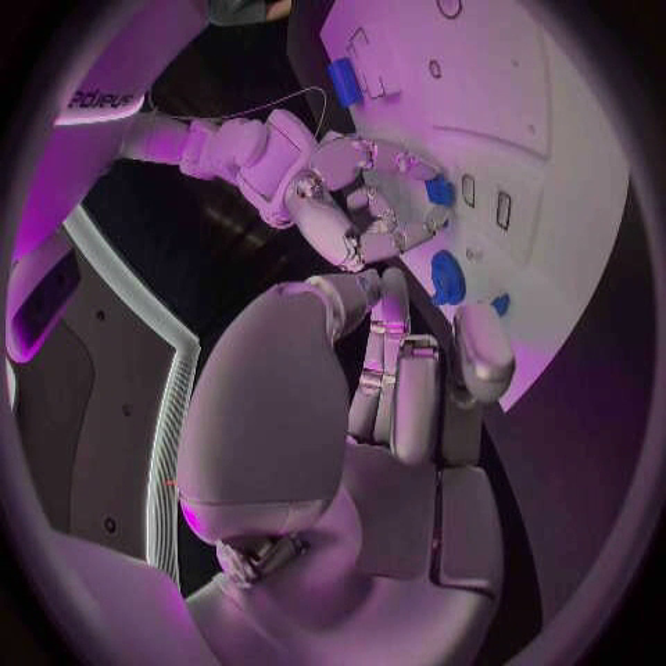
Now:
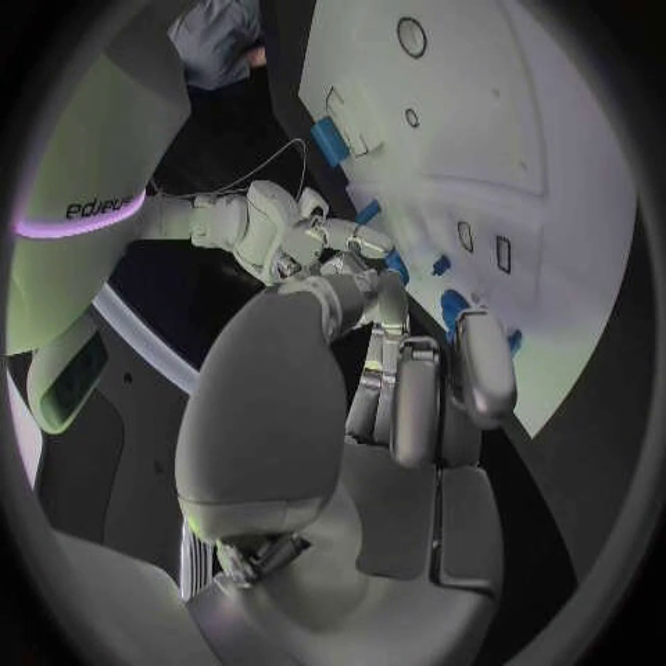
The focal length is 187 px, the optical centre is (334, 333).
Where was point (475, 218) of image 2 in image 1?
[480, 173]
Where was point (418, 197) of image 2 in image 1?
[426, 148]
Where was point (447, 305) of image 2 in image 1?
[438, 265]
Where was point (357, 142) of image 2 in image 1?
[375, 84]
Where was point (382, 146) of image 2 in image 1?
[399, 92]
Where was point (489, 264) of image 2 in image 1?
[488, 220]
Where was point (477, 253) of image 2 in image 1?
[478, 208]
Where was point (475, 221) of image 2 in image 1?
[480, 176]
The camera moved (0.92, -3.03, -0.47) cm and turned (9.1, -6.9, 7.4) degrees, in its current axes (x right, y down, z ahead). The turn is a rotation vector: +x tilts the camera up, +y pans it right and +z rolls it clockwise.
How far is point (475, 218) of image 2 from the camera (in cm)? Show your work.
Same point in image 1: (480, 173)
Lens distortion: too large to triangulate
Estimated depth ≈ 10.3 cm
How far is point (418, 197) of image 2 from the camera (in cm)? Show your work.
Same point in image 1: (426, 148)
Lens distortion: too large to triangulate
Estimated depth ≈ 15.9 cm
